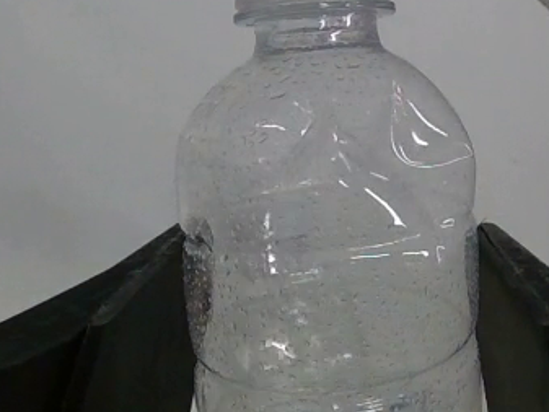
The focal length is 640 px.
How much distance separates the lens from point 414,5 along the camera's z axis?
1.591 ft

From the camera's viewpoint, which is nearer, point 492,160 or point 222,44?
point 222,44

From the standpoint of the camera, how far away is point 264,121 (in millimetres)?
108

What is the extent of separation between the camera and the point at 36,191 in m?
0.303

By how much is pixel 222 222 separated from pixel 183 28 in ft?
0.895

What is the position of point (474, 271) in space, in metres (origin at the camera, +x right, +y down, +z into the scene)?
(0.041, 0.014, 0.129)

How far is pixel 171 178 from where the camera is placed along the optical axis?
0.340 meters

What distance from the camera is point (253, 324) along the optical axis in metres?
0.114

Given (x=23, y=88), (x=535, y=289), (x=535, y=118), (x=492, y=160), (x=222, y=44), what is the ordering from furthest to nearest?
(x=535, y=118)
(x=492, y=160)
(x=222, y=44)
(x=23, y=88)
(x=535, y=289)

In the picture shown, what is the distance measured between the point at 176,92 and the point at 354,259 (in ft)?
0.865

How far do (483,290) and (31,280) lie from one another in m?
0.219

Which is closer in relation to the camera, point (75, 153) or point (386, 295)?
point (386, 295)

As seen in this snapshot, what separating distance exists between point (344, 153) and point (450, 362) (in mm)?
44

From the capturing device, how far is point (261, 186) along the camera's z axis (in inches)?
4.21

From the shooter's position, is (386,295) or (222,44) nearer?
(386,295)

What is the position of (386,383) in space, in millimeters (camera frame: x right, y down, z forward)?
(20, 31, 111)

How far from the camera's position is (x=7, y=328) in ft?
0.311

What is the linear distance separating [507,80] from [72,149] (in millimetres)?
384

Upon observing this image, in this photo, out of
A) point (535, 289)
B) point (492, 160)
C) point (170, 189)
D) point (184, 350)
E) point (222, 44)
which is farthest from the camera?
point (492, 160)

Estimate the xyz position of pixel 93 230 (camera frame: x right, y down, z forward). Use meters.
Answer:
(-0.083, 0.011, 0.313)

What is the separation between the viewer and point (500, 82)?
53.3cm

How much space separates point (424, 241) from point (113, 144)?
24.5 cm

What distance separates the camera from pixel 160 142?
13.44 inches
